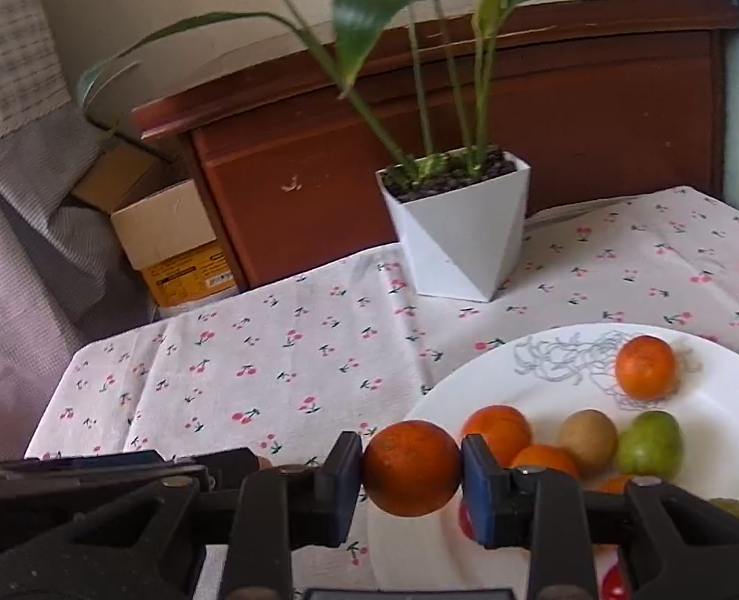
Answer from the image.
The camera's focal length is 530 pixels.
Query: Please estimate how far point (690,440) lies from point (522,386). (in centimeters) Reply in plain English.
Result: Estimated: 8.9 cm.
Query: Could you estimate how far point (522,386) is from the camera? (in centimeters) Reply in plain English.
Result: Roughly 25.6 cm from the viewpoint.
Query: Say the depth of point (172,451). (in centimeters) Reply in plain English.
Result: I'd say 29.2 cm.
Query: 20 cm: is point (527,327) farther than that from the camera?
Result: Yes
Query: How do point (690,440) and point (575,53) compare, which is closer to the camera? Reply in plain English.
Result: Pretty sure it's point (690,440).
